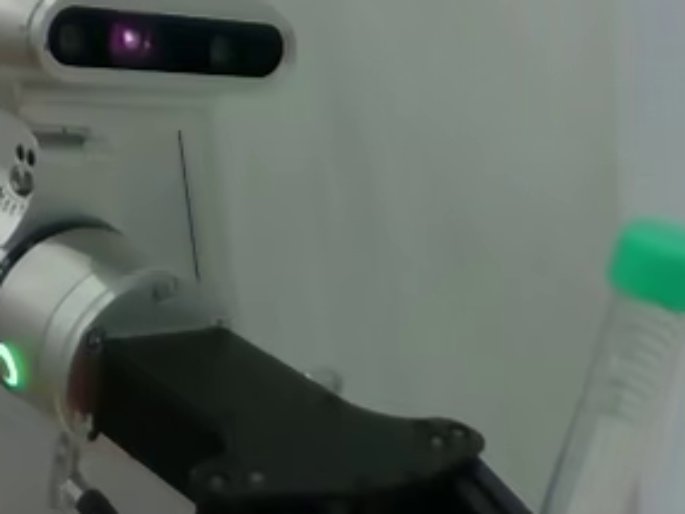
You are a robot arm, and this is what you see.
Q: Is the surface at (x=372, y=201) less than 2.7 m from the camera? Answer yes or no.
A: Yes
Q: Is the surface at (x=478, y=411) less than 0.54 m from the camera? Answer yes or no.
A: No
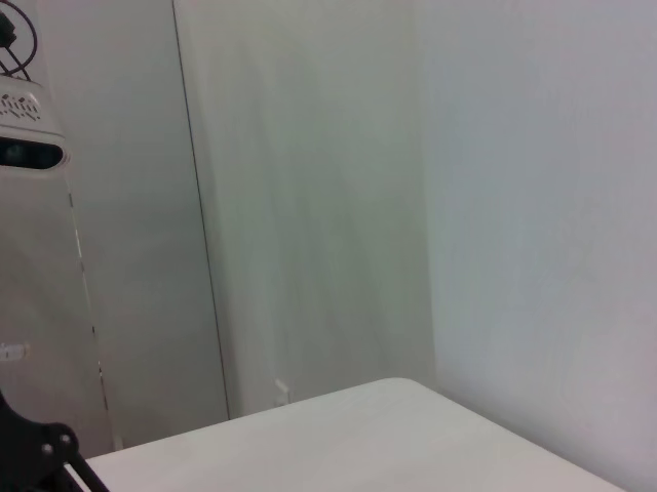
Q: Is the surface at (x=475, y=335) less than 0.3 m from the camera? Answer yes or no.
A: No
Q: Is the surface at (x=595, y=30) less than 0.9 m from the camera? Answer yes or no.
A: Yes
